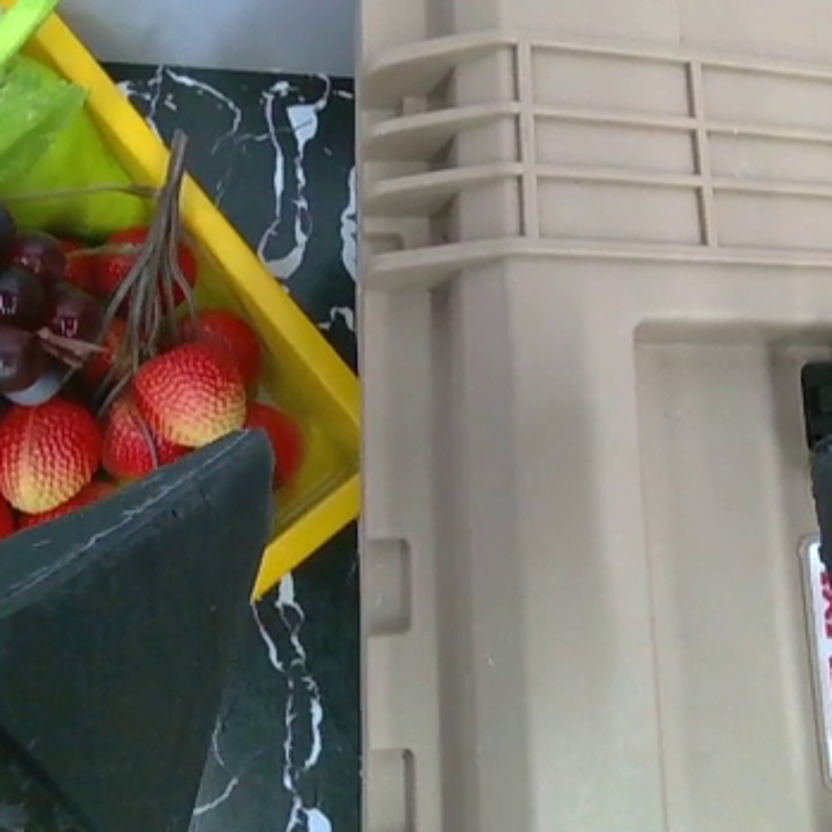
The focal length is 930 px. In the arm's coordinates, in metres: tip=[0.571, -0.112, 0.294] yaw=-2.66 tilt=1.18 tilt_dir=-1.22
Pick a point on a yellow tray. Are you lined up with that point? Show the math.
Yellow tray: pixel (303, 382)
Where the gripper would land if lowered straight down: (439, 511)
Gap right in the picture ≈ -0.029 m
Gap up in the picture ≈ 0.065 m
Picture right, in the arm's axes = (cos(yaw), sin(yaw)) = (cos(-2.66), sin(-2.66)) = (-0.886, -0.463)
Picture up, in the arm's axes = (-sin(yaw), cos(yaw)) = (0.463, -0.886)
Move = gap right × picture right + gap up × picture up = -0.029 × (-0.886, -0.463) + 0.065 × (0.463, -0.886) = (0.056, -0.044) m
New position = tip + move = (0.571, -0.112) + (0.056, -0.044) = (0.627, -0.156) m
Distance to move = √(0.056² + (-0.044)²) = 0.071 m
Lined up (within 0.02 m)? 0.071 ≥ 0.02, so no
